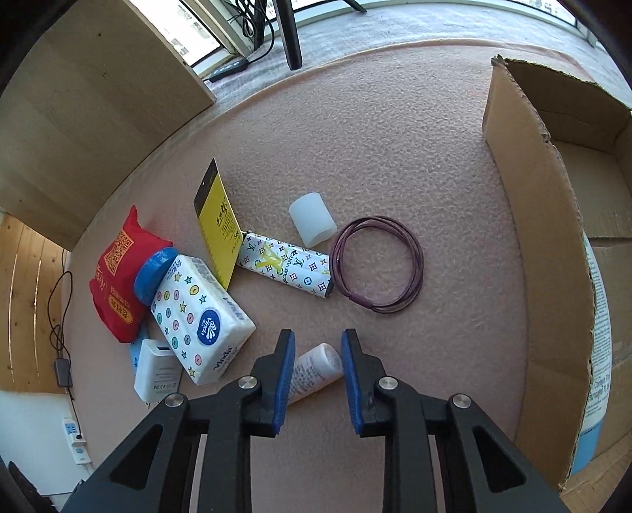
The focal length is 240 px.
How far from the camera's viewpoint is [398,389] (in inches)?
2.91

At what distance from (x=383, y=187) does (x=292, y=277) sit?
0.077m

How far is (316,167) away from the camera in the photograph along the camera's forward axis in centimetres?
15.7

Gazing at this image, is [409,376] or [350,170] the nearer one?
[409,376]

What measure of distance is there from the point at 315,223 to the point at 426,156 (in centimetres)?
8.5

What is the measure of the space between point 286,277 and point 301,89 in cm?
18.2

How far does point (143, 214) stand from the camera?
0.232 meters

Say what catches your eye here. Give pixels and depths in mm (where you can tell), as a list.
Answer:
- white charger [158,371]: 141 mm
- tissue pack [201,319]: 130 mm
- coiled cord [379,264]
- small white bottle [316,371]: 113 mm
- pink bench [394,158]: 139 mm
- white cup [312,219]: 137 mm

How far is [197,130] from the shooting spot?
23.1 centimetres

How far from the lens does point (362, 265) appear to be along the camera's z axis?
5.29 inches

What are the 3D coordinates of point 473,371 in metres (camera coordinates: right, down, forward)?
(0.082, 0.051, 0.102)

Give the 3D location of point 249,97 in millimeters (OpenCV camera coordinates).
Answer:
(-72, -187, 200)

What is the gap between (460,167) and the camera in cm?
12.3

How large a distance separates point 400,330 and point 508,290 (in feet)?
0.217

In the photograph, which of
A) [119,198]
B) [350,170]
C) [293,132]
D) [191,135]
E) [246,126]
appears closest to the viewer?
[350,170]

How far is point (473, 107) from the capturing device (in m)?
0.124

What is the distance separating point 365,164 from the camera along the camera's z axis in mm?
145

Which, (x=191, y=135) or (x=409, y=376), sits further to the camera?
(x=191, y=135)
